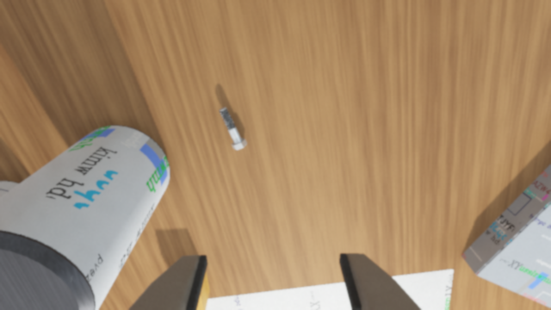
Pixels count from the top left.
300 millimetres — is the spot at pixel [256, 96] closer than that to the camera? Yes.
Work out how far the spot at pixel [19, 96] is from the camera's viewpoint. 216 millimetres.
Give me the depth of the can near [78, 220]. 140 millimetres.
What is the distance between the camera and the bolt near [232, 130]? 221 millimetres.
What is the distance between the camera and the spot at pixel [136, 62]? 208 millimetres.
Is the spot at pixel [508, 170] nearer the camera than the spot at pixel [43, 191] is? No.
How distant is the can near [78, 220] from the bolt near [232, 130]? 109 millimetres.
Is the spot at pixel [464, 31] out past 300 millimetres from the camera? No.
